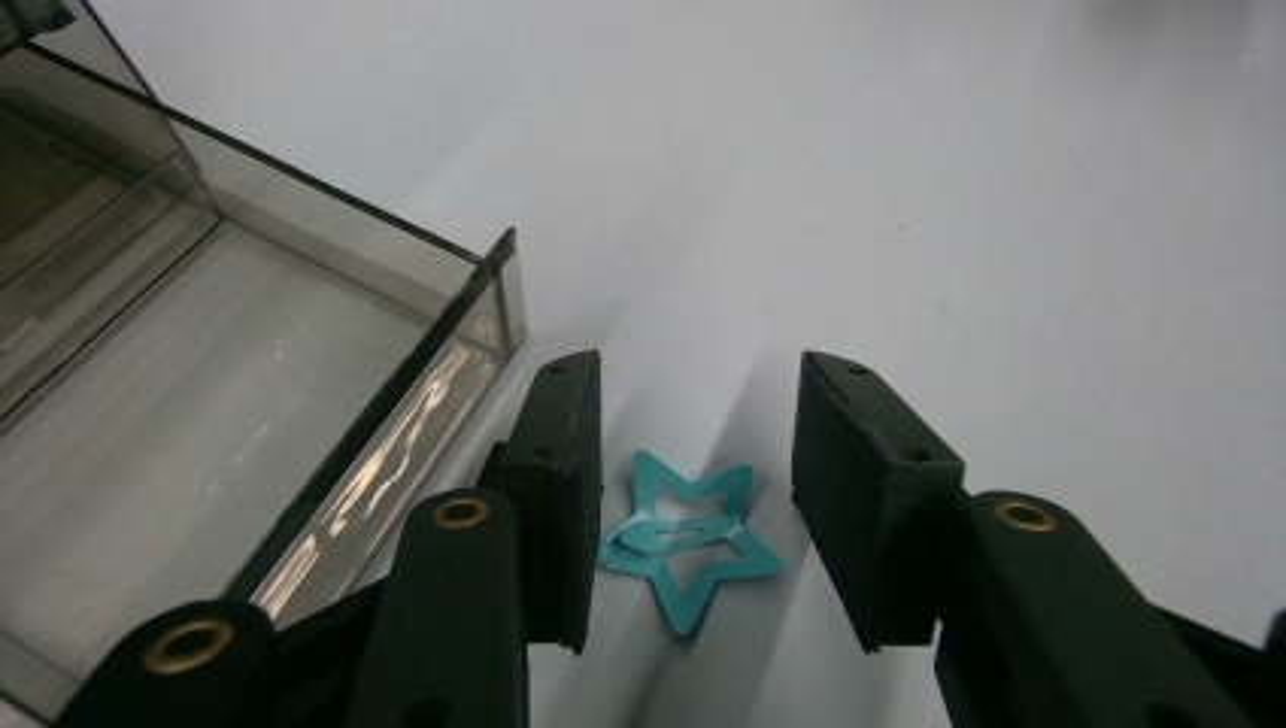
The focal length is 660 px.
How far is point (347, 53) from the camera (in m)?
0.159
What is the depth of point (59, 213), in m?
0.127
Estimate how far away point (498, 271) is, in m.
0.096
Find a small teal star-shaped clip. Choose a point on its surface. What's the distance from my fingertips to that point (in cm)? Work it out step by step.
Where the fingertips would meet: at (702, 401), depth ≈ 11.2 cm
Small teal star-shaped clip: at (641, 538), depth ≈ 10.3 cm
Ahead = object depth − fingertip depth = 10.3 − 11.2 = -0.9 cm
Right of the fingertips ≈ -1.0 cm
Down from the fingertips ≈ 2.1 cm
Distance = √(ahead² + right² + down²) = √((-0.9)² + (-1.0)² + 2.1²) = 2.5 cm
